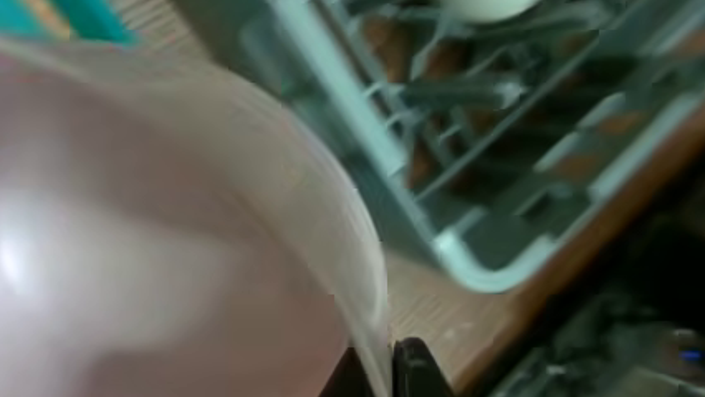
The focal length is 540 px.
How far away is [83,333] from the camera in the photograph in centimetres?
12.7

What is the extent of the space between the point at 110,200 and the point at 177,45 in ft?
0.45

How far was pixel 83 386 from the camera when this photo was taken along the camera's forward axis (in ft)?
0.41

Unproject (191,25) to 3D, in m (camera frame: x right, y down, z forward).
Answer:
(-0.070, -0.076, 0.236)

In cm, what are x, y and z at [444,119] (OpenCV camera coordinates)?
(4.9, -4.1, 27.9)

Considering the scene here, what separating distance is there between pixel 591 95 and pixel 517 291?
12.9cm

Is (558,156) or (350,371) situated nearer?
(350,371)

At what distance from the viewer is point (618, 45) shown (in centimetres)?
29.2

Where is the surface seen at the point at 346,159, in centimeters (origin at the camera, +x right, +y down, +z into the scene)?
(-0.2, -1.4, 19.8)

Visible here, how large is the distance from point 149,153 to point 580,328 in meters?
0.30

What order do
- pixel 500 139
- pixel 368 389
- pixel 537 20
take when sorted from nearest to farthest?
1. pixel 368 389
2. pixel 537 20
3. pixel 500 139

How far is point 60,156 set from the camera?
0.11m

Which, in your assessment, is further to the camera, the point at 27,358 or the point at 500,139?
the point at 500,139

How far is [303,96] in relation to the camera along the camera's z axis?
193 millimetres

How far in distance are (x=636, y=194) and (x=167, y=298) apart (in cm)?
32.9

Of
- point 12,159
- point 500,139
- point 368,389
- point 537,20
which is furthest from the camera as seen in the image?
point 500,139

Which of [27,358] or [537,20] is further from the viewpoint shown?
[537,20]

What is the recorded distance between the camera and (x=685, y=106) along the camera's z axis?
227mm

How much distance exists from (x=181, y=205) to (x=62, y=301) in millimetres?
35

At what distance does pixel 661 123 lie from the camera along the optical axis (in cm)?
22.2

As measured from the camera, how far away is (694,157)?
0.37 meters

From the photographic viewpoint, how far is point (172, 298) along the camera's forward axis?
12.7cm

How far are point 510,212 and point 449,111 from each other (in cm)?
7.0
